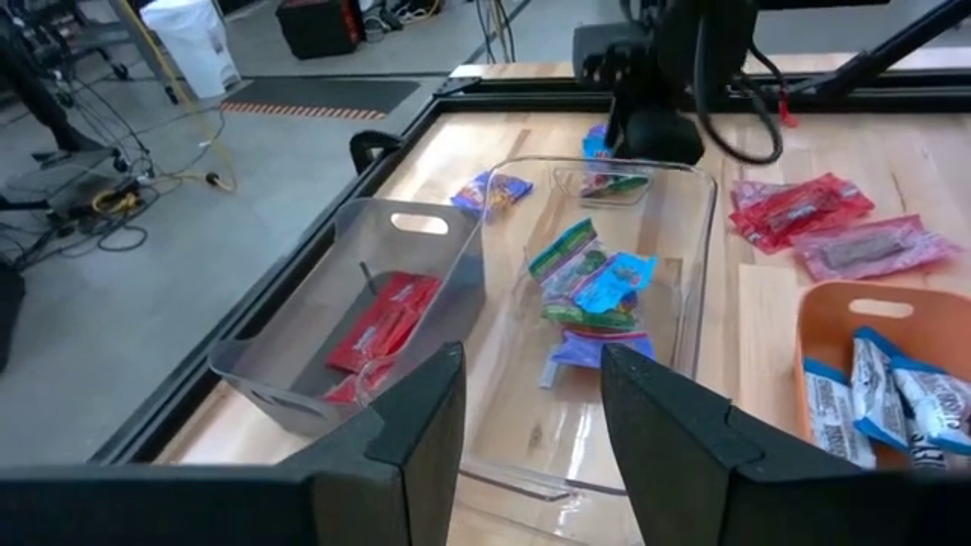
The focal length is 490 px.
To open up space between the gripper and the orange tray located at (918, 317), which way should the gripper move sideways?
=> left
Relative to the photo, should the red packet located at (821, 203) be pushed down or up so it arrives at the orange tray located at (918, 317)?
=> down
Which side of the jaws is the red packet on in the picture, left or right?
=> right
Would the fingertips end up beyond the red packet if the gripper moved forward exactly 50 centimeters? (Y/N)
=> Y
